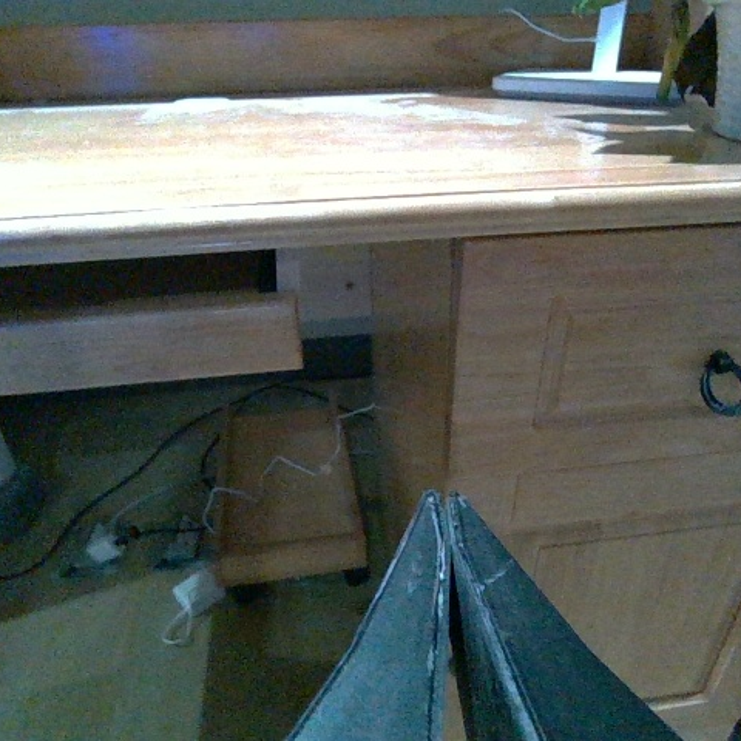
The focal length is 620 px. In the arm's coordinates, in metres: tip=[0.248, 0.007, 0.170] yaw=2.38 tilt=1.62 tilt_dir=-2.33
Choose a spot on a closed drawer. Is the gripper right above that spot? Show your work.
Closed drawer: at (650, 363)
Where the gripper would land: (435, 616)
Offset right in the image ≈ 0.171 m
Offset up in the image ≈ 0.310 m
Image right, in the arm's axes = (cos(yaw), sin(yaw)) = (cos(2.38), sin(2.38)) = (-0.724, 0.690)
Image up, in the arm's axes = (-sin(yaw), cos(yaw)) = (-0.690, -0.724)
Move = offset right × image right + offset up × image up = 0.171 × (-0.724, 0.690) + 0.310 × (-0.690, -0.724) = (-0.338, -0.106) m
New position = tip + move = (0.248, 0.007) + (-0.338, -0.106) = (-0.090, -0.099) m
Distance to move = √((-0.338)² + (-0.106)²) = 0.354 m
Lined up (within 0.02 m)? 0.354 ≥ 0.02, so no
